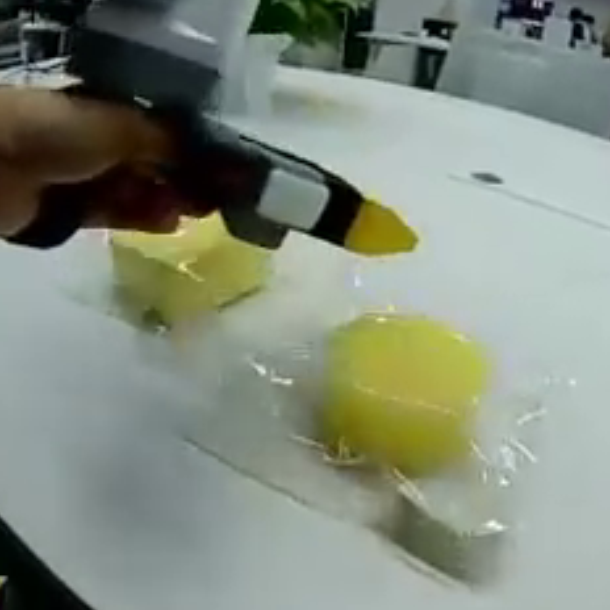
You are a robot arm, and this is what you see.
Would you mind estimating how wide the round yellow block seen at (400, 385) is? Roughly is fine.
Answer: Something like 7 cm.
